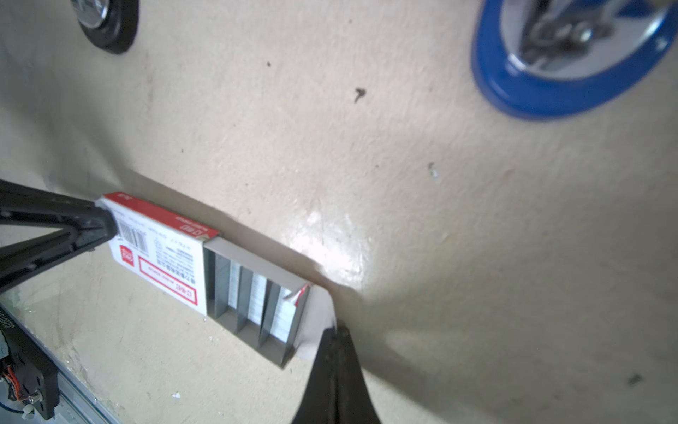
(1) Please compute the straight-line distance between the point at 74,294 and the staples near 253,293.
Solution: It's about 195 mm.
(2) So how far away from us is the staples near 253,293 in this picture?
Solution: I'd estimate 107 mm.
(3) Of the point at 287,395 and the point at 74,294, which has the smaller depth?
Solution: The point at 287,395 is closest.
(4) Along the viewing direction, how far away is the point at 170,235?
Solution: I'd estimate 106 mm.
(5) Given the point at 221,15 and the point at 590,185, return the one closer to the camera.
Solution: The point at 590,185, it seems.
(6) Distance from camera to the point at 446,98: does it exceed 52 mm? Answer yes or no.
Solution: Yes
